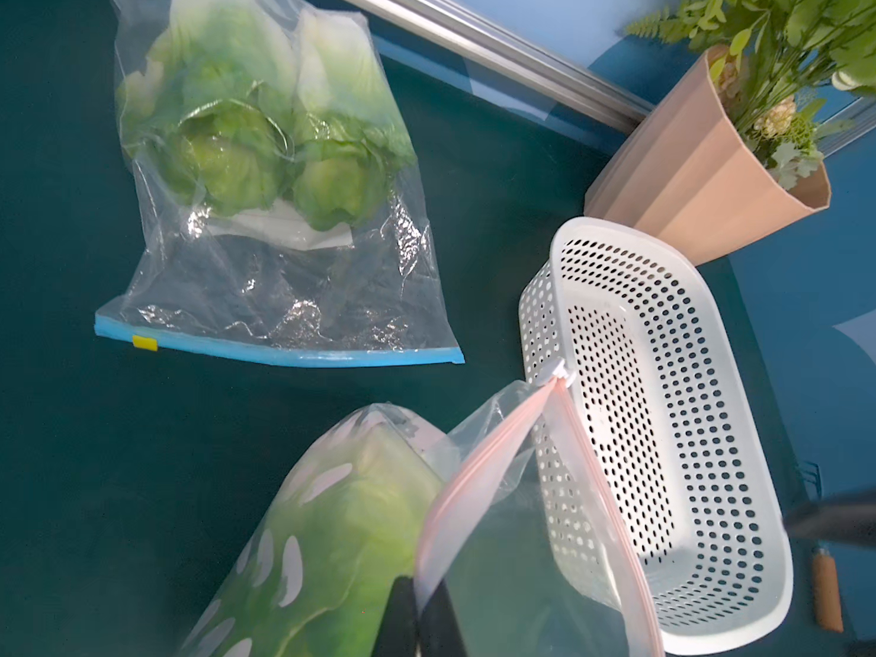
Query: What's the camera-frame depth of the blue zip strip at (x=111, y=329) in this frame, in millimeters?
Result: Approx. 249 mm
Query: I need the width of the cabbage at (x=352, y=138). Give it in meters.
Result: Approx. 0.083 m
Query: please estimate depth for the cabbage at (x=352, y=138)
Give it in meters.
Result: Approx. 0.287 m
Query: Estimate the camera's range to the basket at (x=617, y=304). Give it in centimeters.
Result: Approx. 48.6 cm
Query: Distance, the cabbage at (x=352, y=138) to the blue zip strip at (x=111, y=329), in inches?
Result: Approx. 7.8 in
